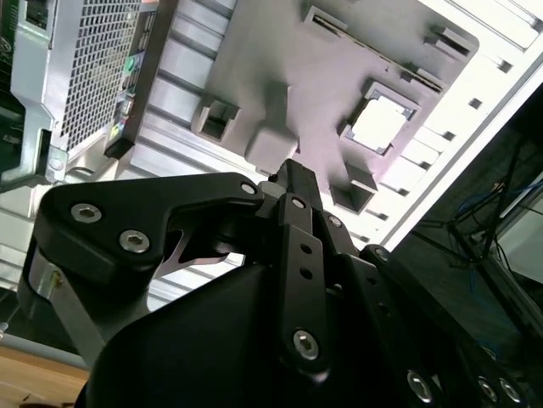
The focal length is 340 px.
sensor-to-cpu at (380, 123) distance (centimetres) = 34
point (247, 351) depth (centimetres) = 7
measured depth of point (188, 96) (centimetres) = 35
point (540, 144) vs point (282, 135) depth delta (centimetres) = 96
